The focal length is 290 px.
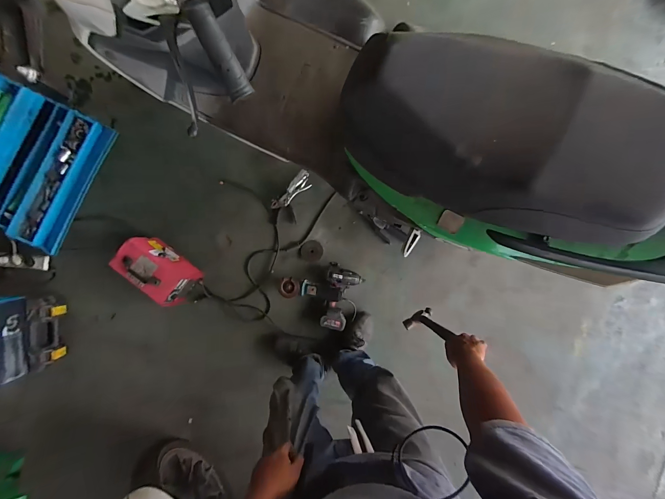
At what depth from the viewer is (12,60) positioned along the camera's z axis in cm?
123.0

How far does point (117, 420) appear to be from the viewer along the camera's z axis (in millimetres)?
1451

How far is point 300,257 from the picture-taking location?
51.37 inches

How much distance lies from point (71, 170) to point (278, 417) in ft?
3.845

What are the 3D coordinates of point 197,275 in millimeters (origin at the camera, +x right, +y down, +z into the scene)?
(-579, 111, 1254)

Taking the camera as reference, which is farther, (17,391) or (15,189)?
(17,391)

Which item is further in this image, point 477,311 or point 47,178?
point 477,311

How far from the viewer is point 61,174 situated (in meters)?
1.089

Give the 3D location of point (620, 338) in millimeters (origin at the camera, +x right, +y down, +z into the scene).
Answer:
(1354, 418, 1404)

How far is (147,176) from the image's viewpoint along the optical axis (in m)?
1.244

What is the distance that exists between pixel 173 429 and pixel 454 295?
1348 millimetres

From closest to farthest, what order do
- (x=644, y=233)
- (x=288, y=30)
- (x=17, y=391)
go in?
(x=644, y=233) < (x=288, y=30) < (x=17, y=391)

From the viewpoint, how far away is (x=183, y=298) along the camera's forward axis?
1211 millimetres

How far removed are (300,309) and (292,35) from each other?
1.011m

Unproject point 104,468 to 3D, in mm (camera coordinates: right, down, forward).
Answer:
(-1132, 1085, 1445)

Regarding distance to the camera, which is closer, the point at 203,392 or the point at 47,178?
the point at 47,178

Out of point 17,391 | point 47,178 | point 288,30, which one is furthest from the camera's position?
point 17,391

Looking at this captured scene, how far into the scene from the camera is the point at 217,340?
1.324 metres

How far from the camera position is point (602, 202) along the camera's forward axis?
1.805 ft

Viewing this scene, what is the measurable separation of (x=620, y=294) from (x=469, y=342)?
1171 millimetres

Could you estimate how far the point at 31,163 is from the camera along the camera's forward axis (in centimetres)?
111.1

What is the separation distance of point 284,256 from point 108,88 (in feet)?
3.280

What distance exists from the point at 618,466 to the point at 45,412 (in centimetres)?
260.4
